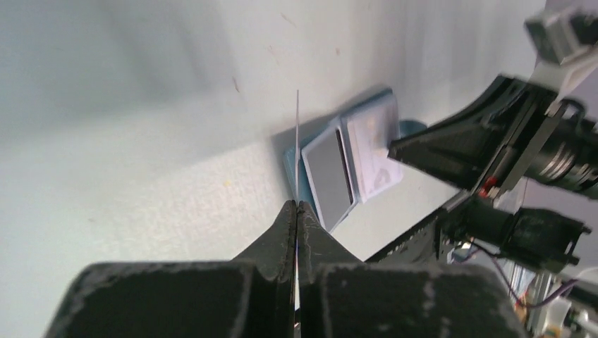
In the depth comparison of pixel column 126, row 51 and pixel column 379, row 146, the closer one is pixel column 126, row 51.
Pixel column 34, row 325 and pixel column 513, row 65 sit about 68 cm from each other.
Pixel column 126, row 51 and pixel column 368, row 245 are 32 cm apart.
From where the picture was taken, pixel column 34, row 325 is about 18 cm away.
